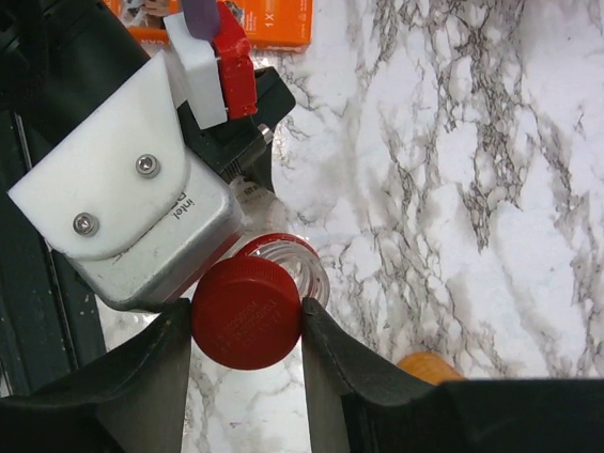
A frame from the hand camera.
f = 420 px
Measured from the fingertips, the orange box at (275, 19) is 284 mm away.
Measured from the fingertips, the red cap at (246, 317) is 13 mm away.
